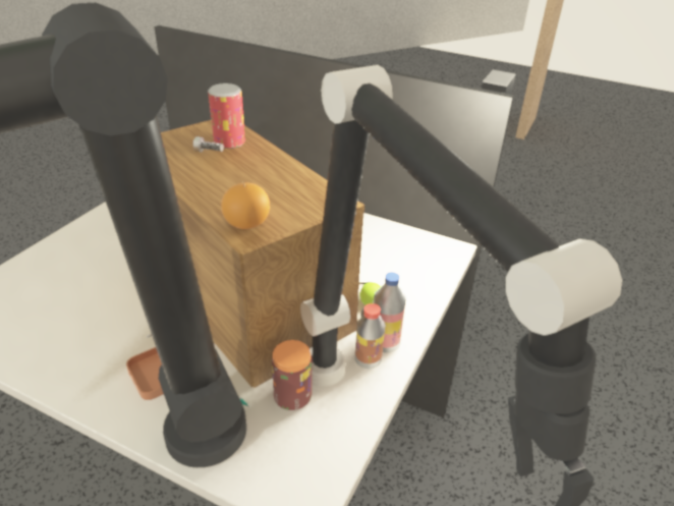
Camera-to-bottle at (370, 338) range, in cm?
roughly 109.5 cm
Determine the distance from the spot at (278, 321) to the bolt at (207, 146). Measure in cm.
roughly 40.4 cm
Could you estimate how far the bolt at (207, 146) is from the camera, in cm?
roughly 117.4 cm
camera to the jar at (291, 375) distance pls
Measure in cm.
roughly 99.9 cm
Please report the distance between the lens and the spot at (99, 81). Measure in cm.
roughly 55.8 cm
which one is more distant the spot at (265, 342) or the spot at (162, 483)
the spot at (162, 483)
is the spot at (40, 286) nearer to camera compared to the spot at (278, 321)
no
